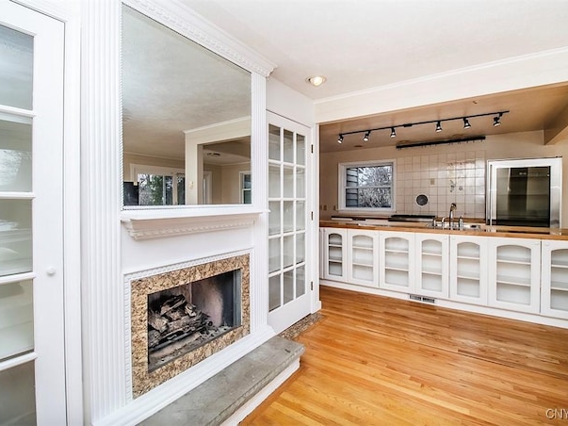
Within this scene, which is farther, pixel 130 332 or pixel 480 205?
pixel 480 205

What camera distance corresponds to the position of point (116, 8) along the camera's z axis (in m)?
1.39

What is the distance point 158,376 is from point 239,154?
151cm

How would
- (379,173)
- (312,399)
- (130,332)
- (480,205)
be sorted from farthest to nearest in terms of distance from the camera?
(379,173)
(480,205)
(312,399)
(130,332)

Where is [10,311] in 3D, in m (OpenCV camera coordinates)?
(-1.12, 0.40, 1.17)

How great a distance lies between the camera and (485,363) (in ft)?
7.37

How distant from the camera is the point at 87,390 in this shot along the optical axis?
1.32m

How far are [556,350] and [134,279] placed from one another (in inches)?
132

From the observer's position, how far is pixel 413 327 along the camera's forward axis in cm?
289

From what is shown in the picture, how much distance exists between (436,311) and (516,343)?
0.81 metres

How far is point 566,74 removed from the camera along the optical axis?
2.09m

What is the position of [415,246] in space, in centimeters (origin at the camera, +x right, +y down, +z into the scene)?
(163, 41, 354)

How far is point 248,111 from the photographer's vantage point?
7.26ft

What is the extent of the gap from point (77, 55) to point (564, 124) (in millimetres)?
4666

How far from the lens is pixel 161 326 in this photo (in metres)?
1.75

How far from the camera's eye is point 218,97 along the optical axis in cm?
196

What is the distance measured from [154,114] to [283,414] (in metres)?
1.91

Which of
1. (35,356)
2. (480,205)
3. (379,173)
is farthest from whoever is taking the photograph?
(379,173)

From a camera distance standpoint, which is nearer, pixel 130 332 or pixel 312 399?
pixel 130 332

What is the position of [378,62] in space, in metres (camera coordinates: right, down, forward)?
(0.75, -1.20, 2.29)

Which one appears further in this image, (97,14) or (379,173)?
(379,173)

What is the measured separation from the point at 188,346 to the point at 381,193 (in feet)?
16.6

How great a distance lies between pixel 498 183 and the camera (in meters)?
4.38
